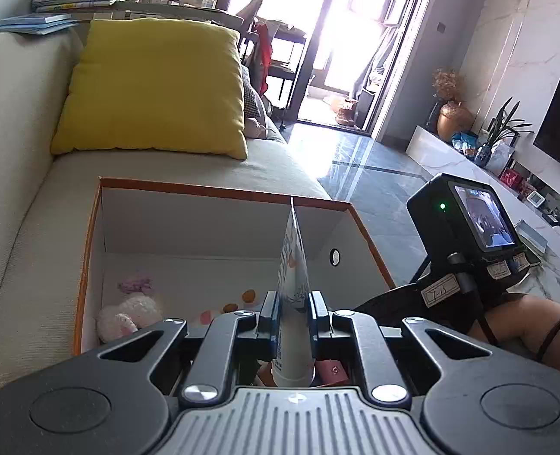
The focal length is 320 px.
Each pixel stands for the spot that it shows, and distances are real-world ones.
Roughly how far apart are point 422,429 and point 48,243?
1.542 ft

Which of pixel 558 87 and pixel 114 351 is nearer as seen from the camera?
pixel 114 351

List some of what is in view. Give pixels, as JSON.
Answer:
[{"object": "sofa", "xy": [18, 236]}]

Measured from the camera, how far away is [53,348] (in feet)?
0.840

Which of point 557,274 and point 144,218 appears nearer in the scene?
point 144,218

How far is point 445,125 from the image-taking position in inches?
88.64

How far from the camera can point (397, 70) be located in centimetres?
242.3

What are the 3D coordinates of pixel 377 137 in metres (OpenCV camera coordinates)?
(0.849, -0.790, 2.678)

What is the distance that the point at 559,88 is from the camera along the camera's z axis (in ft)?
4.444

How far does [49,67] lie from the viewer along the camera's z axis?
0.494 meters

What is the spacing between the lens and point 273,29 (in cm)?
144.9

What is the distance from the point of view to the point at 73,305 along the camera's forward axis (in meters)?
0.306

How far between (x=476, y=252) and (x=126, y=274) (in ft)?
1.102

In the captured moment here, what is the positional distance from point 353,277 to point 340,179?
1.531m

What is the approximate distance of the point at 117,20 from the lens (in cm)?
62.9

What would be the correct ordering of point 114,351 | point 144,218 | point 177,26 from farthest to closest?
point 177,26
point 144,218
point 114,351

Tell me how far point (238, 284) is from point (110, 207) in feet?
0.571

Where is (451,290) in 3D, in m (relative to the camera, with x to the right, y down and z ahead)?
(0.096, 0.036, 0.162)
